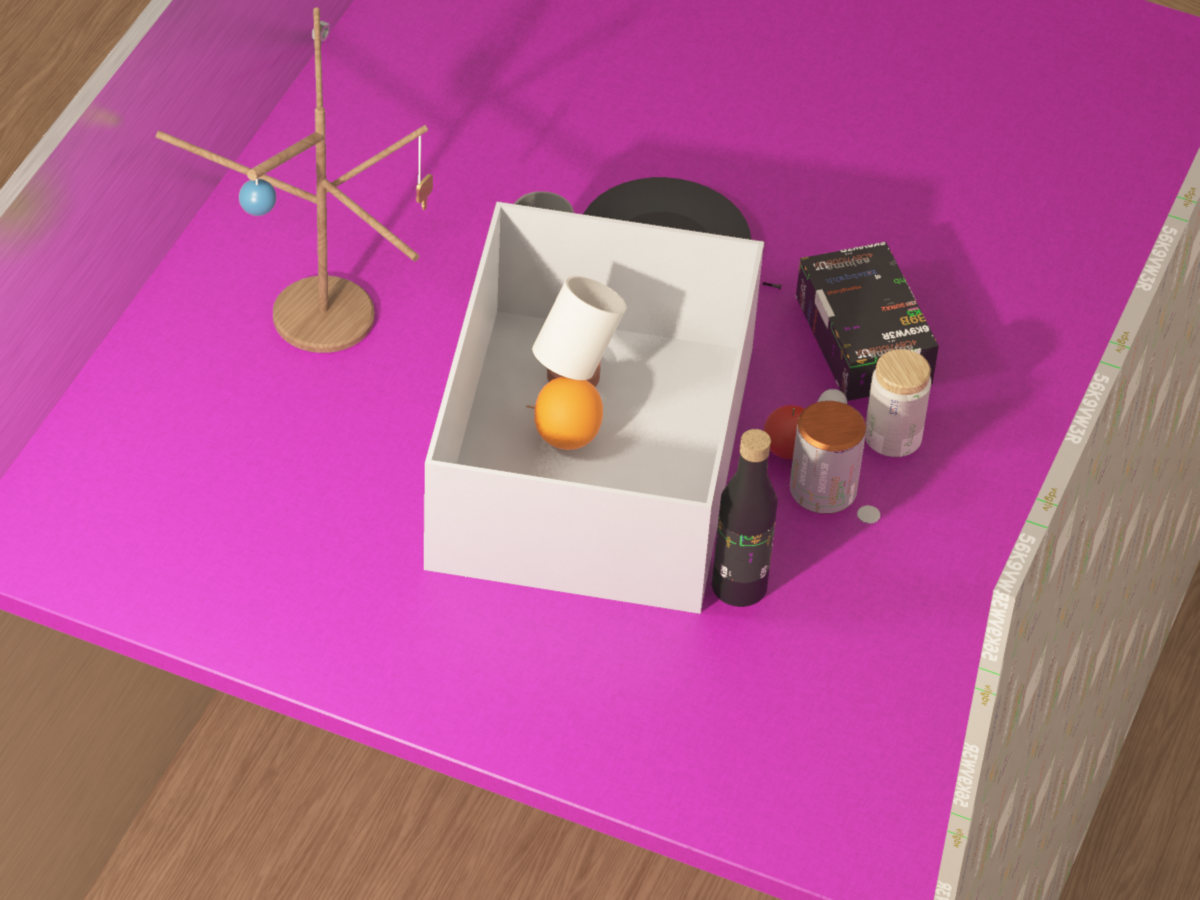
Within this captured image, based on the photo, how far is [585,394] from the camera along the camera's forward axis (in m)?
3.944

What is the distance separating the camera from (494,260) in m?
4.029

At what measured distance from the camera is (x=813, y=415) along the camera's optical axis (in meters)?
3.896

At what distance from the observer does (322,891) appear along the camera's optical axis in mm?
4649

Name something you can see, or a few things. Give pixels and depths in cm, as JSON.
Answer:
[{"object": "key", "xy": [424, 190], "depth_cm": 403.1}, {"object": "jar", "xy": [898, 403], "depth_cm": 393.9}]

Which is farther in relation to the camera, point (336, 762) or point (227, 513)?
point (336, 762)

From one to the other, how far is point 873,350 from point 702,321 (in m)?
0.201

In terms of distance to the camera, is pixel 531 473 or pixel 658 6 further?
pixel 658 6

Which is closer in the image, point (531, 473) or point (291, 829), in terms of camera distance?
point (531, 473)

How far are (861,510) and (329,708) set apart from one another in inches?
25.12

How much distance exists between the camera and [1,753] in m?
4.194

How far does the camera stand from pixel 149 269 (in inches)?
162.94

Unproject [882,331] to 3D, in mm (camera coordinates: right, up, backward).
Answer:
(317, 133, -4051)

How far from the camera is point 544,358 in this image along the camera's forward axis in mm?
3952

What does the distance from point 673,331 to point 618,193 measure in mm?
230

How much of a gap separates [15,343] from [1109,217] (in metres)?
1.314

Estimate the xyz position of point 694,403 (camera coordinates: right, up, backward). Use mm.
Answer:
(106, 52, -4047)

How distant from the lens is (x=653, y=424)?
4.023m
